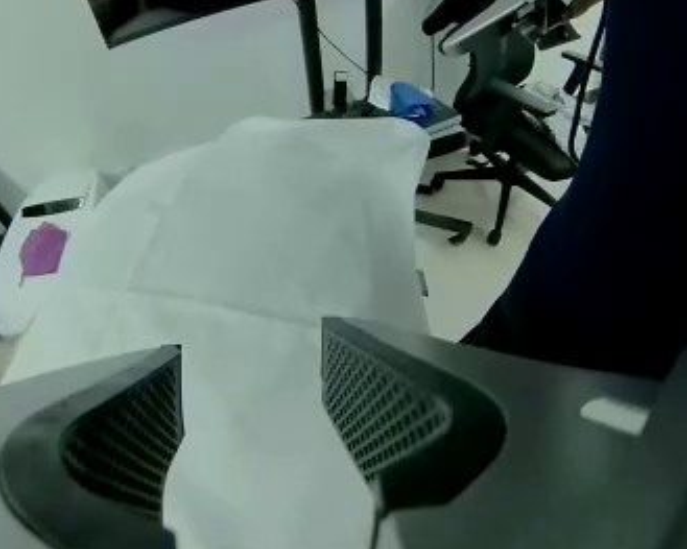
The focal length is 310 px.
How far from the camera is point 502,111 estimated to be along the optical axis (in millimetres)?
983

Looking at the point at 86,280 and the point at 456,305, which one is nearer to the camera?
the point at 86,280

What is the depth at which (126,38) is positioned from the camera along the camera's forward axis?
370 millimetres

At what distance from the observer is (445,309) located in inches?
47.68

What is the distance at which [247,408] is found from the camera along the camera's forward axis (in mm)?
171

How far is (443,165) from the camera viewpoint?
159.2cm

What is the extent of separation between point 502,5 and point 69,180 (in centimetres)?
131.0

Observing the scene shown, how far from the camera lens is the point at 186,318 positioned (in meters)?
0.192

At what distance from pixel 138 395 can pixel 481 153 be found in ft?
6.151

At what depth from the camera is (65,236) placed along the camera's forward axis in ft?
2.425

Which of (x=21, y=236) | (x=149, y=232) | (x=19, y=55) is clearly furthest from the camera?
(x=21, y=236)

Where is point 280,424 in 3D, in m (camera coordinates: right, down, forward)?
(-0.030, 0.082, 0.172)

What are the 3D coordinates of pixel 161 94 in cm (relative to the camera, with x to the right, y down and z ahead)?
(-60.9, -59.7, 83.0)

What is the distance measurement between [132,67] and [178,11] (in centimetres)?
53.8

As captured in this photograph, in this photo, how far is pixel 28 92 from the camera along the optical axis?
58.0 cm

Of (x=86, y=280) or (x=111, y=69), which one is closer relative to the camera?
(x=86, y=280)

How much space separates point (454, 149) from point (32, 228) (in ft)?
6.470

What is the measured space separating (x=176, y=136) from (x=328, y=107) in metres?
0.609

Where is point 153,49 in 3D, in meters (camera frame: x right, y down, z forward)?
(-0.580, -0.696, 0.693)

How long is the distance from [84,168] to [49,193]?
17.9cm

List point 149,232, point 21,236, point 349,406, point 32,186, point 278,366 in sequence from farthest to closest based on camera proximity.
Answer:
point 32,186
point 21,236
point 149,232
point 278,366
point 349,406

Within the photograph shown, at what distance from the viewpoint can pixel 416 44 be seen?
1.085 metres

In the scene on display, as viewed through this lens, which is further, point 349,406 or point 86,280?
point 86,280
